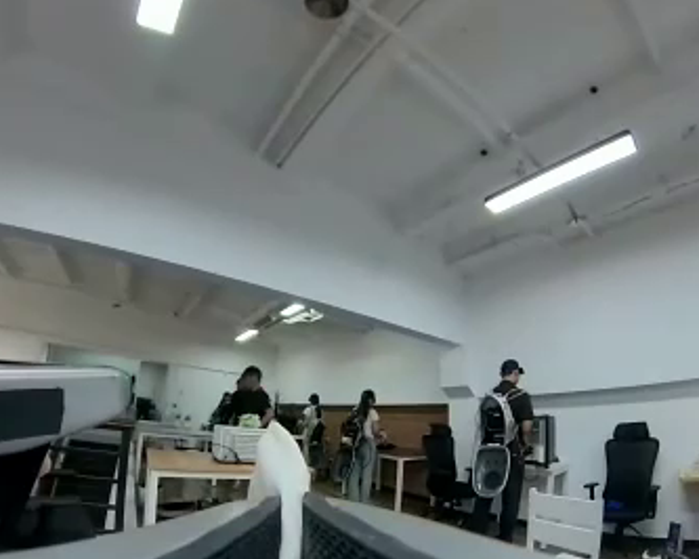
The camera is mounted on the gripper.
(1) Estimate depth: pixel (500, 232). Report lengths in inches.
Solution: 133.2 in
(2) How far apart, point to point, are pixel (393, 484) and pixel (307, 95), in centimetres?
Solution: 460.8 cm
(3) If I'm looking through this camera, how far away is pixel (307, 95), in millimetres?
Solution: 2202 mm
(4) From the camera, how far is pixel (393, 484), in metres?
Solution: 3.897 m
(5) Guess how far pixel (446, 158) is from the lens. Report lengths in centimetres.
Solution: 273.5 cm
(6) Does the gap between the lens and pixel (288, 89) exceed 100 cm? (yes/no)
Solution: yes
